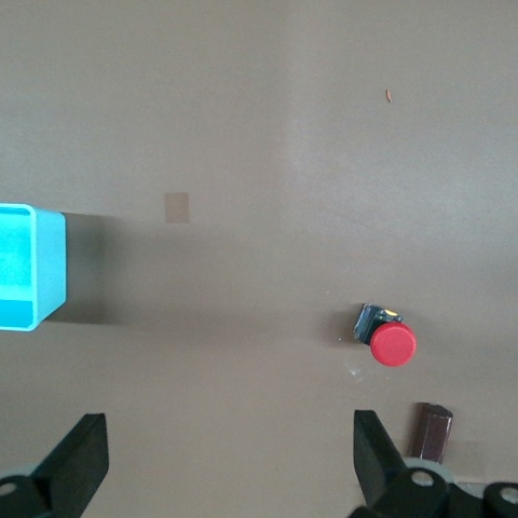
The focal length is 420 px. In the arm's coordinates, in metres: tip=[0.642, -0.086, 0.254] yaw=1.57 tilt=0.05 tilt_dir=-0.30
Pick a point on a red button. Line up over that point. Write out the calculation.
Red button: at (393, 340)
Where the gripper would land: (252, 290)
Gap right in the picture ≈ 0.119 m
Gap up in the picture ≈ -0.031 m
Picture right, in the arm's axes = (cos(yaw), sin(yaw)) = (cos(1.57), sin(1.57)) = (0.001, 1.000)
Picture up, in the arm's axes = (-sin(yaw), cos(yaw)) = (-1.000, 0.001)
Move = gap right × picture right + gap up × picture up = 0.119 × (0.001, 1.000) + (-0.031) × (-1.000, 0.001) = (0.031, 0.119) m
Target = tip + move = (0.642, -0.086) + (0.031, 0.119) = (0.673, 0.033) m
Length of the move = √(0.031² + 0.119²) = 0.123 m
Lined up to begin with (within 0.02 m)? 0.123 ≥ 0.02, so no
